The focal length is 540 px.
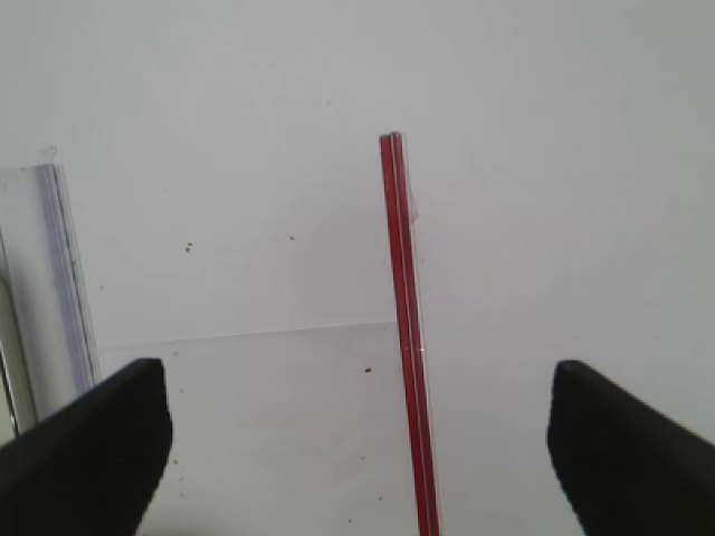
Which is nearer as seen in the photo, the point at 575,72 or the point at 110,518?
the point at 110,518

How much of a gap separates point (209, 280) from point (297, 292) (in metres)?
0.043

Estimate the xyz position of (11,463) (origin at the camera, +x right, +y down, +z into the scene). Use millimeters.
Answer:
(-49, 30, 77)

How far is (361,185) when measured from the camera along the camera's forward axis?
261 mm

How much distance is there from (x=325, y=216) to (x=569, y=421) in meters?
0.172

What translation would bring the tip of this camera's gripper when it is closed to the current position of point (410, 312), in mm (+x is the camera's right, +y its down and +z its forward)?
(25, -3, 151)

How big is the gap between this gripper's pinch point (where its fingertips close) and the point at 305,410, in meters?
0.168

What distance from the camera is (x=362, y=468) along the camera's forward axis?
0.926ft

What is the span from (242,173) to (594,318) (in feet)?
0.611

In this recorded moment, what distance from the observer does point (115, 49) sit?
0.250 meters

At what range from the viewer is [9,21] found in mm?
248

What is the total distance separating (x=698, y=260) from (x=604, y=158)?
0.228ft

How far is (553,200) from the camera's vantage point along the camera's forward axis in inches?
10.34

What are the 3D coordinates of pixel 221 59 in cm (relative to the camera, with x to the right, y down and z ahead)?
(-6.4, -8.8, 25.2)

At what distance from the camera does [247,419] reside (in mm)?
278

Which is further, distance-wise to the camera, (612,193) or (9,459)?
(612,193)

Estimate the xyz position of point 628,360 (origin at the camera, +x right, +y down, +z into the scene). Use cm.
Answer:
(13.4, 5.5, 27.5)

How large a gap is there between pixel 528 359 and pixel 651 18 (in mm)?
169

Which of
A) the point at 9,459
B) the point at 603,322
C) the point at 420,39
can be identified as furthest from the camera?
the point at 603,322

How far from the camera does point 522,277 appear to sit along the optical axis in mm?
268

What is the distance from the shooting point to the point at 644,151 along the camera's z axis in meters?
0.259

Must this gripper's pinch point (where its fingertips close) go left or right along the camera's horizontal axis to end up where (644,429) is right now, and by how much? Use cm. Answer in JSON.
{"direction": "right", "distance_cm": 4.5}

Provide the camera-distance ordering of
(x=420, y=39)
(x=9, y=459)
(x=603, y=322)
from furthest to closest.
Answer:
1. (x=603, y=322)
2. (x=420, y=39)
3. (x=9, y=459)

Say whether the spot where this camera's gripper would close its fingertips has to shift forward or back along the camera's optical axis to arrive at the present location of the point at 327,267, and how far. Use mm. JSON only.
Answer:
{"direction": "forward", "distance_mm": 147}

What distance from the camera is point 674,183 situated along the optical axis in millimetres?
262

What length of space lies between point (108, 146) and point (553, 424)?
0.749 ft
